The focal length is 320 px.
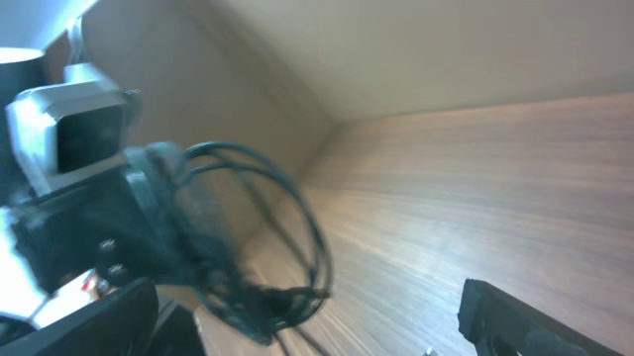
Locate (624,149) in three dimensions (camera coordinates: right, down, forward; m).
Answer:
(0.411, -0.037, 0.421)

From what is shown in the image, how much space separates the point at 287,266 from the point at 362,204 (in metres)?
0.241

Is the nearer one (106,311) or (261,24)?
(106,311)

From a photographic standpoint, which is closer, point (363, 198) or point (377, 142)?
point (363, 198)

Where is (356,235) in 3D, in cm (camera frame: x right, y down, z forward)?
(9.1, 12.6, 69.0)

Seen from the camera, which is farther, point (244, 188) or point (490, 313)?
point (244, 188)

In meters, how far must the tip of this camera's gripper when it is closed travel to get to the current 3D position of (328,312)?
0.552

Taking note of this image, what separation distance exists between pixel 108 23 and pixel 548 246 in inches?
42.65

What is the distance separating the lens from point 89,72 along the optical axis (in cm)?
18.8

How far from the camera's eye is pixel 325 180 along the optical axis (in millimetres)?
945

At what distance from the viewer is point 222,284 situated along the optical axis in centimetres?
18.5

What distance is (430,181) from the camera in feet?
2.094

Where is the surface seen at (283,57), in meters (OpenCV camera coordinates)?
(-0.093, -0.375, 1.005)

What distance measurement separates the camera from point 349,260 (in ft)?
2.137

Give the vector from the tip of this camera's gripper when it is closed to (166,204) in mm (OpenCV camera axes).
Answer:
(-89, -19, 99)

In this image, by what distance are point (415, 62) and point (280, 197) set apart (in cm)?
60.3

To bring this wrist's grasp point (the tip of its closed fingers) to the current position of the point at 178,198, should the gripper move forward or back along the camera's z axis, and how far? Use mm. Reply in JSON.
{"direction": "forward", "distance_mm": 99}

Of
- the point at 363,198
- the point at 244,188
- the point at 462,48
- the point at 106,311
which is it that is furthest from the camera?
the point at 244,188

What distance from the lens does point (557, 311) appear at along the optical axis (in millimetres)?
359

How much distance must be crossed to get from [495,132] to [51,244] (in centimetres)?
65.8

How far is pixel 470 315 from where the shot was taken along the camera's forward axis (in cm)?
9.1

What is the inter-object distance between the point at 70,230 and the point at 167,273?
0.060 m

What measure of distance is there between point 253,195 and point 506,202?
0.751m

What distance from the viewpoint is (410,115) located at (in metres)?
0.850

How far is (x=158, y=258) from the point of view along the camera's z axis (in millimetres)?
192

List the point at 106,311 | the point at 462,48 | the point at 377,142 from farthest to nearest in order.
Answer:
the point at 377,142 → the point at 462,48 → the point at 106,311

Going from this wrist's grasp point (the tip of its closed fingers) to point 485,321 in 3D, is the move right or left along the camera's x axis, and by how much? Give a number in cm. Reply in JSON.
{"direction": "right", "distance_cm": 4.5}
